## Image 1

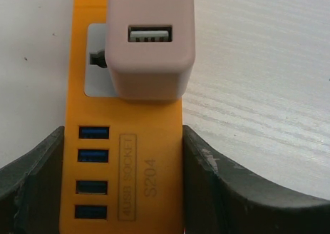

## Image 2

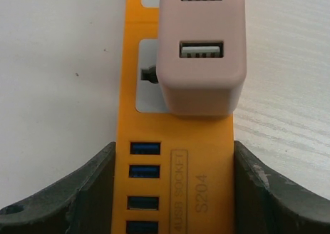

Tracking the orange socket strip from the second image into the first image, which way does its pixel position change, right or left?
left
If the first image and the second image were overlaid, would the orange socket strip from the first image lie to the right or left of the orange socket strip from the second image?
left
